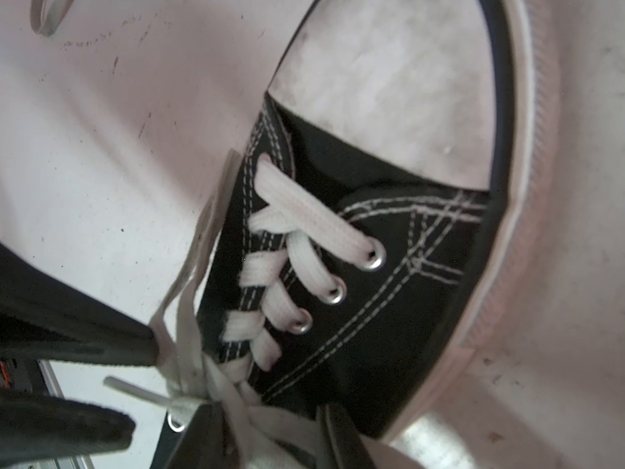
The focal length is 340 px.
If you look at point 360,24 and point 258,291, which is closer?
point 360,24

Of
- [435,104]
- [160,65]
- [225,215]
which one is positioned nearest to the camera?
[435,104]

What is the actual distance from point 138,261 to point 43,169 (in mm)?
163

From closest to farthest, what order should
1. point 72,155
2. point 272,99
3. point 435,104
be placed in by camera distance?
1. point 435,104
2. point 272,99
3. point 72,155

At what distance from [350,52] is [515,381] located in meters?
0.097

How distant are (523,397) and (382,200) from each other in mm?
68

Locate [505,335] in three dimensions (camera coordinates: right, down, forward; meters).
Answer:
(0.055, 0.027, 0.106)

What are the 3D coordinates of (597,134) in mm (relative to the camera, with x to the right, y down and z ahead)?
(69, -23, 91)

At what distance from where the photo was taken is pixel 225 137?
0.523 ft

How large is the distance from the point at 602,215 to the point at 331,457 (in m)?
0.084

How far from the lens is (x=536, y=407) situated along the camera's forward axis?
0.103 m

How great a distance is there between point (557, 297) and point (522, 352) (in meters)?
0.017

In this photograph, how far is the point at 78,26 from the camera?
24.1 cm

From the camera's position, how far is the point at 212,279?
11.8 centimetres

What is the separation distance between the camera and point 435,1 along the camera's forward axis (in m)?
0.080

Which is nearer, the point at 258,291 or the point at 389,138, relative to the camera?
the point at 389,138

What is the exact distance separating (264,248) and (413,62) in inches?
2.42

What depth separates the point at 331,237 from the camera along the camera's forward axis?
0.096 meters

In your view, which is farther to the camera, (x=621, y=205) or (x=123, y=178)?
(x=123, y=178)

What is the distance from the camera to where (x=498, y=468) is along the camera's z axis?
0.355ft

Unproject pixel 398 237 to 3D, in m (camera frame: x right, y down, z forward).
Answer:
(0.021, 0.001, 0.091)

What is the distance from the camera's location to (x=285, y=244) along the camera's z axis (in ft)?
0.353

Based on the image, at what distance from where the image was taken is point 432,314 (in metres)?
0.094
